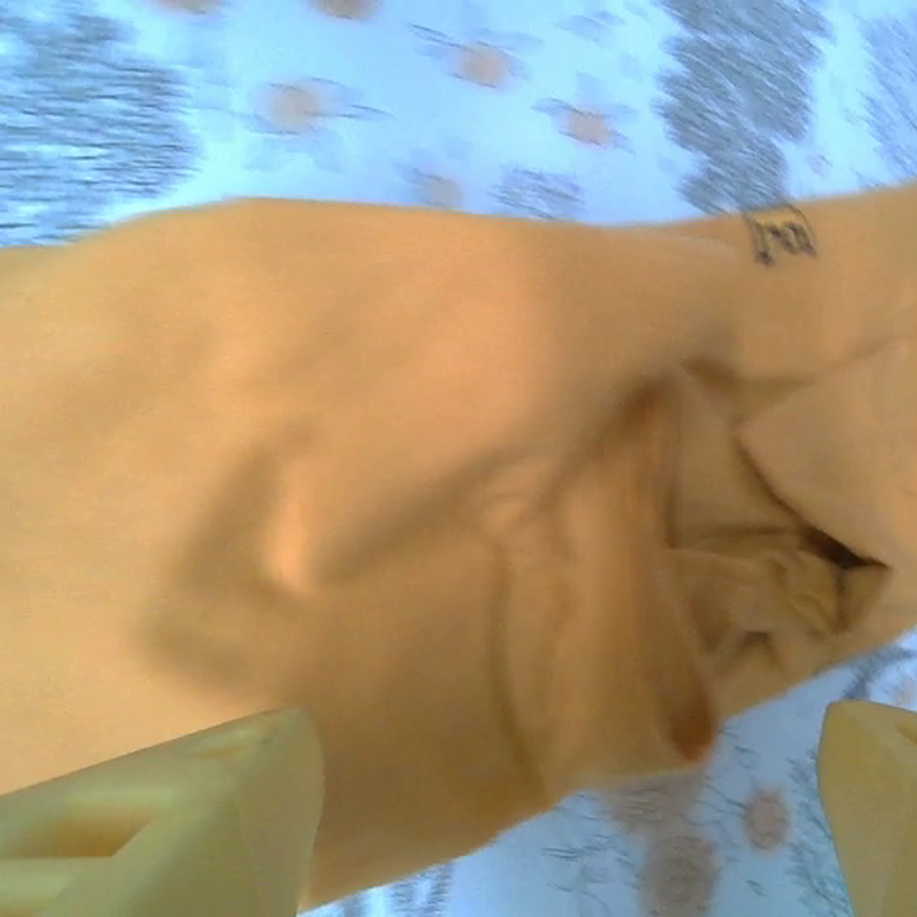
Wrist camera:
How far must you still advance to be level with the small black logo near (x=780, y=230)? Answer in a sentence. The forward offset of the small black logo near (x=780, y=230) from the gripper's fingertips along the tool axis is 178 mm.
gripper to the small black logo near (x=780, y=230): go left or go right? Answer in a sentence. To bring the tool in line with the small black logo near (x=780, y=230), nudge it right.
